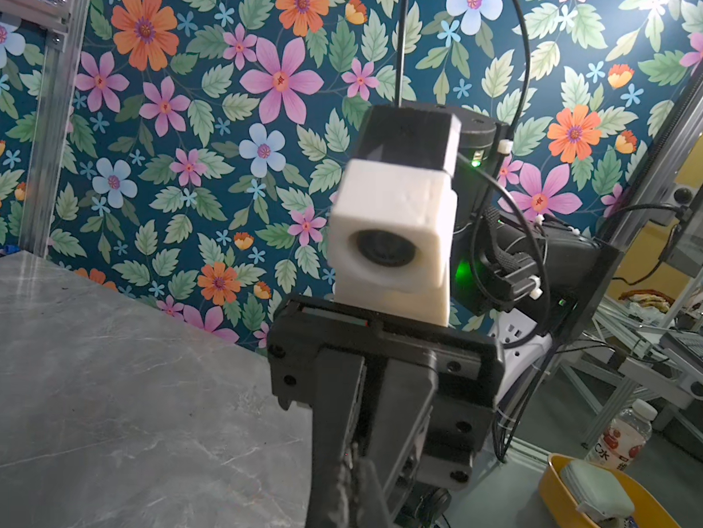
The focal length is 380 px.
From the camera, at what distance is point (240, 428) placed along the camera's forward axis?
0.579 m

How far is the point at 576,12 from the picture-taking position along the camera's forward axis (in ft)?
2.004

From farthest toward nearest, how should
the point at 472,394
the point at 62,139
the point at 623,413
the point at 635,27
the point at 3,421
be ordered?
the point at 623,413 → the point at 62,139 → the point at 635,27 → the point at 3,421 → the point at 472,394

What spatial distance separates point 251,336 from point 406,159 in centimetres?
76.6

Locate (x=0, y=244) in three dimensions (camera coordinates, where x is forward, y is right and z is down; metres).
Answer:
(0.716, -0.650, -0.035)

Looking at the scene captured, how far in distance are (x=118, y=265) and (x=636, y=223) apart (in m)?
0.986

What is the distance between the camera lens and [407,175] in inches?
4.12

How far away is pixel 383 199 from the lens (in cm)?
10.2

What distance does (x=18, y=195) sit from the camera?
0.715 metres

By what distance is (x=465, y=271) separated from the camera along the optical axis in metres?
0.265

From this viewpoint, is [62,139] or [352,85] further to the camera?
[62,139]

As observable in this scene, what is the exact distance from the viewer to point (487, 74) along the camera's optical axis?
646 mm

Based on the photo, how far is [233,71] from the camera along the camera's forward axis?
0.678 meters

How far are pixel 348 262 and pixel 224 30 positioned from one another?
2.277 feet

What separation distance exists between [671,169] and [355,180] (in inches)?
30.46

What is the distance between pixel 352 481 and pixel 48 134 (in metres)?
0.875

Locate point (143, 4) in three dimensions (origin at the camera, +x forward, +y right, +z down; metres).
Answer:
(0.660, -0.356, -0.415)

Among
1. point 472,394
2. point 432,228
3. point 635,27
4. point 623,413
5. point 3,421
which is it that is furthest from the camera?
point 623,413

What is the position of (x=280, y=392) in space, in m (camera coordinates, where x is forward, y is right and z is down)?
(0.188, -0.035, 0.059)

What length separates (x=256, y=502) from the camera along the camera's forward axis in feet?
1.609

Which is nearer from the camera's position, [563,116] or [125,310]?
[563,116]

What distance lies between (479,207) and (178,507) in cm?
45.7

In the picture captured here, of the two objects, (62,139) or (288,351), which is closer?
(288,351)
